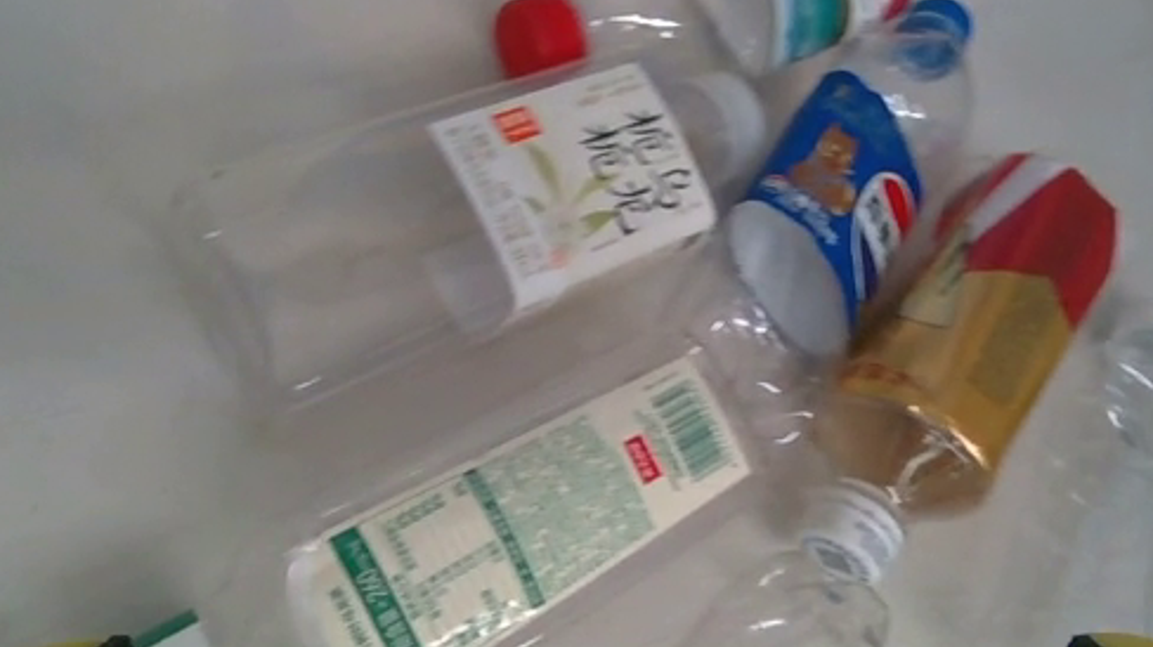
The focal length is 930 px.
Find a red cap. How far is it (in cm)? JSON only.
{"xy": [537, 31], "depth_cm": 30.5}
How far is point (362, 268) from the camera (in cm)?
26.3
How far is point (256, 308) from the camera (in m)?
0.24
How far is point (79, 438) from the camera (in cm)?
24.9
